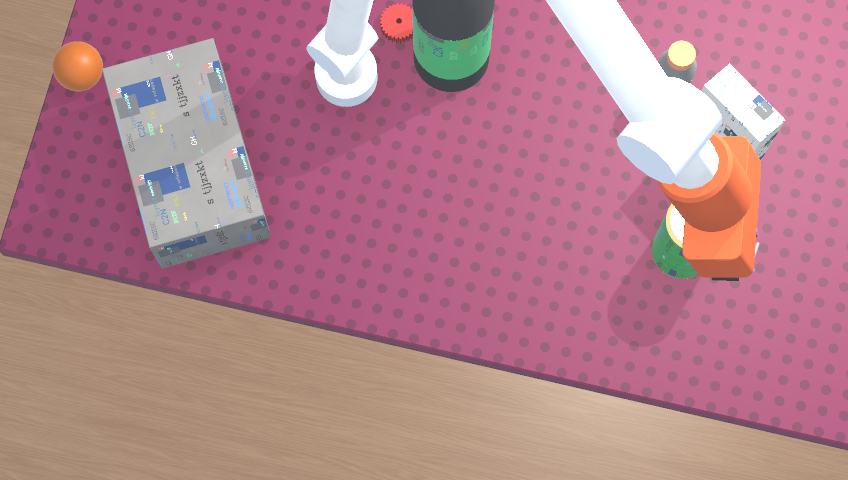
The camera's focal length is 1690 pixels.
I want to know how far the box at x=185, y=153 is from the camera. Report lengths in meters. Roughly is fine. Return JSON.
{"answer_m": 1.8}
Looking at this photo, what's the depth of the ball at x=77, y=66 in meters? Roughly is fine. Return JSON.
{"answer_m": 1.9}
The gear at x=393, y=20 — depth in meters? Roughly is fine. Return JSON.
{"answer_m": 2.0}
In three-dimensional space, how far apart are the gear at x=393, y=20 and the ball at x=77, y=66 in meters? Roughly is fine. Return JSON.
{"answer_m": 0.4}
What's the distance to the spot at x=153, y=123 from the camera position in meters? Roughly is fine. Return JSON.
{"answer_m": 1.8}
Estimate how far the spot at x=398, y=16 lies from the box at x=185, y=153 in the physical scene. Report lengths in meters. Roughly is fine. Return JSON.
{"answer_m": 0.3}
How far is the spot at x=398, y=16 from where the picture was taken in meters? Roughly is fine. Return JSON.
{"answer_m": 2.0}
